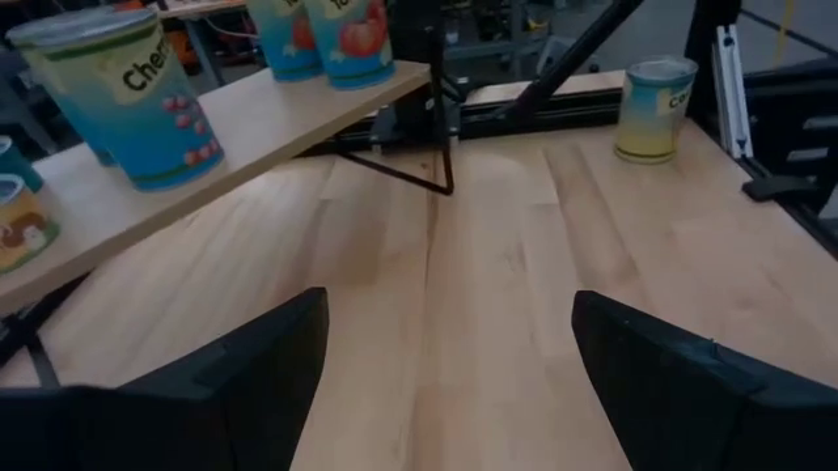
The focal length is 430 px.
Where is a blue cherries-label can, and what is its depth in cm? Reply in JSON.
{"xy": [661, 76], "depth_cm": 42.6}
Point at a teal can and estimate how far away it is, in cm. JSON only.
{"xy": [347, 20], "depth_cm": 35.0}
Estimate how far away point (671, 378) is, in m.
0.073
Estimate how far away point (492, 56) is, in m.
2.919
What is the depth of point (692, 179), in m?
0.446
